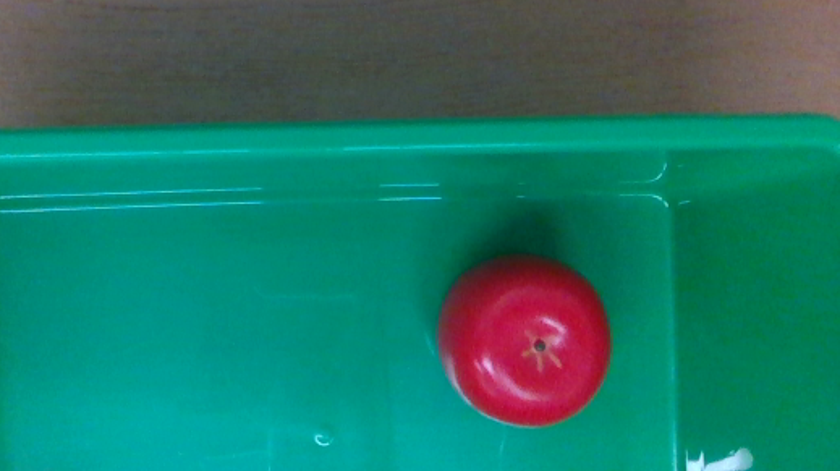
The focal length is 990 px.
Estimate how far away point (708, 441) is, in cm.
46.4
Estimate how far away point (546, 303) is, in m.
0.42
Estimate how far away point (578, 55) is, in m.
0.48
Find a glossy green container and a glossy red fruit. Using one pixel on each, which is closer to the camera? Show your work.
Glossy green container: pixel (151, 340), depth ~ 47.9 cm
Glossy red fruit: pixel (525, 327), depth ~ 41.5 cm
Depths: 41.5 < 47.9
Closer to the camera: glossy red fruit
